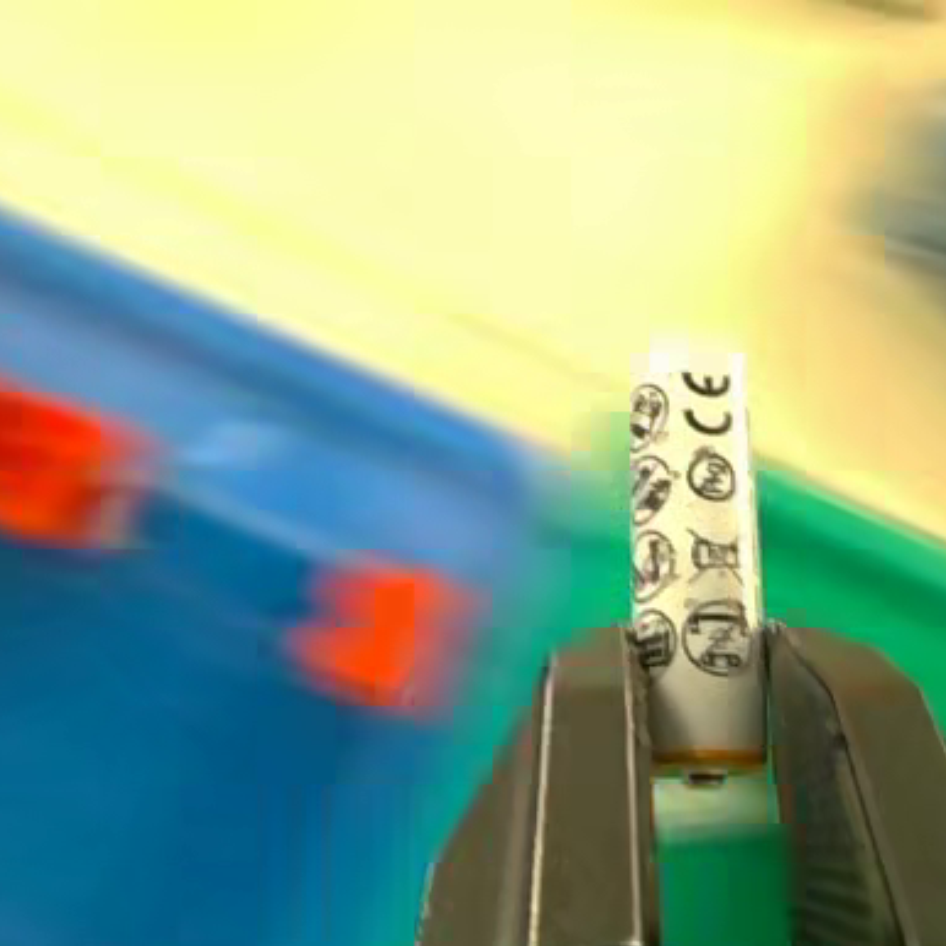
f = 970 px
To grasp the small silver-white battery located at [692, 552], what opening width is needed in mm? Approximately 13 millimetres.
